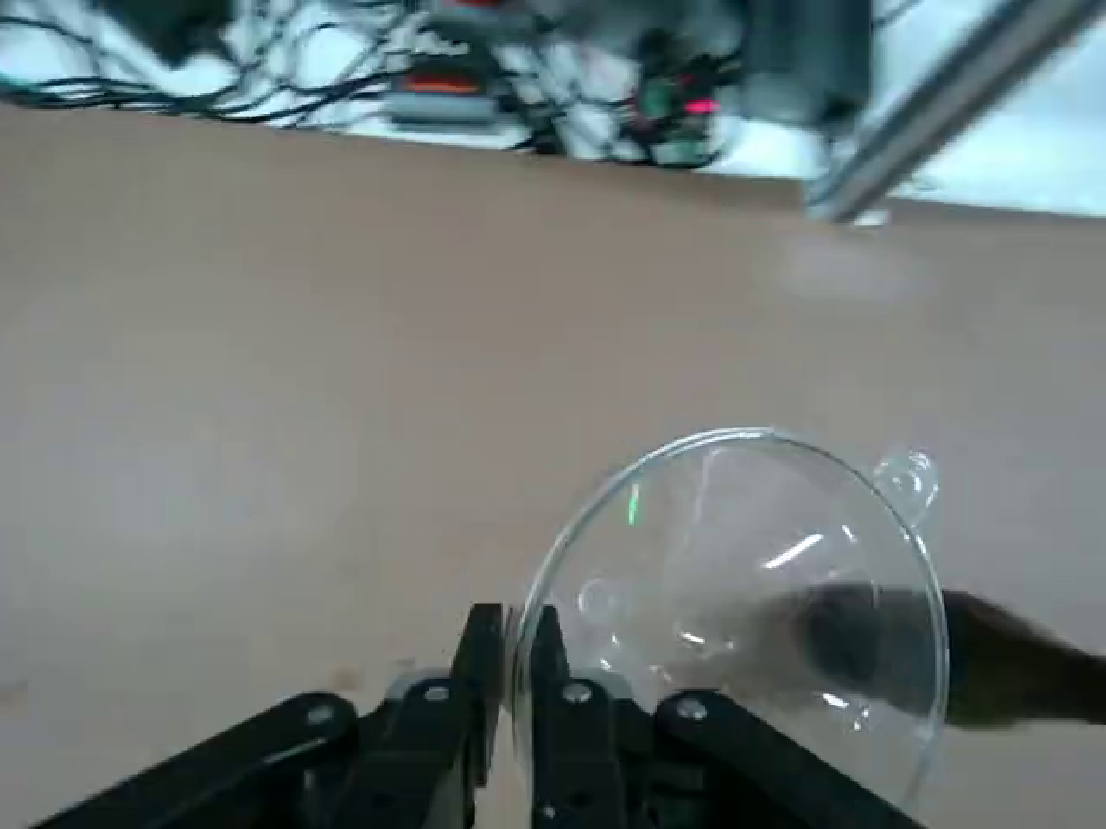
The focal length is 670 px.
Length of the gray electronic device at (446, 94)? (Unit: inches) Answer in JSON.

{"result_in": 3.7}

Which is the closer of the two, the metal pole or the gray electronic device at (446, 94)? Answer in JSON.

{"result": "metal pole"}

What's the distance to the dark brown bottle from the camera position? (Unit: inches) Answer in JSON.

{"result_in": 14.1}

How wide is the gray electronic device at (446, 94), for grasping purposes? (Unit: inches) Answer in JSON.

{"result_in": 2.5}

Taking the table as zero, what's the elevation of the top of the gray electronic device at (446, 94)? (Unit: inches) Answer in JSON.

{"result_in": 0.7}

